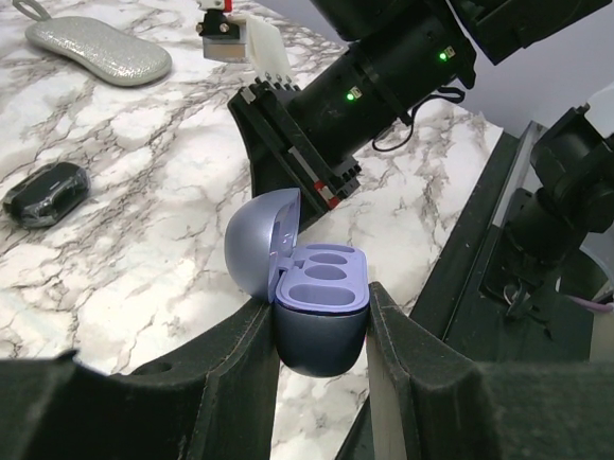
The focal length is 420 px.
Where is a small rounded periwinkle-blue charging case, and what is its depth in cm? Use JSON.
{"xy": [314, 283], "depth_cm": 12.0}
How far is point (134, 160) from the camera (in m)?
0.390
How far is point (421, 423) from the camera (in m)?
0.051
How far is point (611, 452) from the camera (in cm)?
3.0
